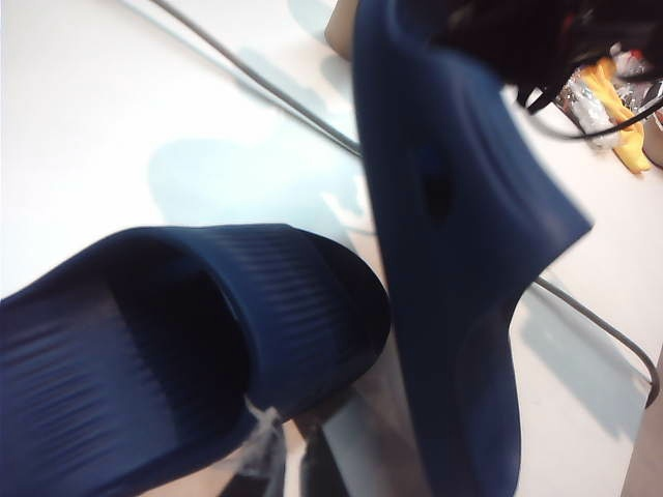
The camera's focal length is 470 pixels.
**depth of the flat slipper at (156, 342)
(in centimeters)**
About 22.0 cm.

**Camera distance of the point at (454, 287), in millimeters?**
About 195 mm.

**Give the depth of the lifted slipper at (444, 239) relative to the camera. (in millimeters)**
About 193 mm.

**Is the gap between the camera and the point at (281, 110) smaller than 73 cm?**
Yes.

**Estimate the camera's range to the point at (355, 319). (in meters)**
About 0.251 m.

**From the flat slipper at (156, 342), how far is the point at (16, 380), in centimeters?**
About 5.6 cm.

